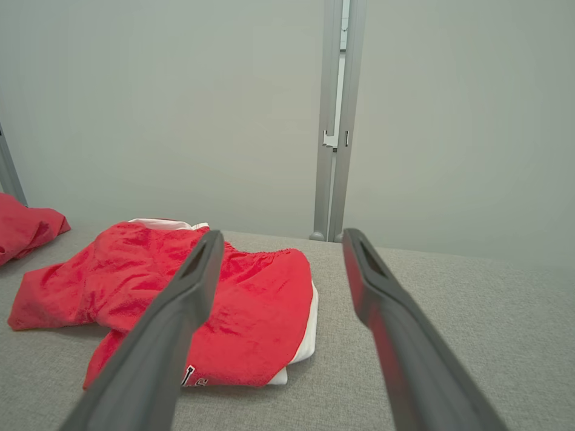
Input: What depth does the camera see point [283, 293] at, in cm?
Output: 29.3 cm
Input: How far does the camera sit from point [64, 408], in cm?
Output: 21.8 cm
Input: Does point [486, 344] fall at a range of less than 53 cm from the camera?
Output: Yes
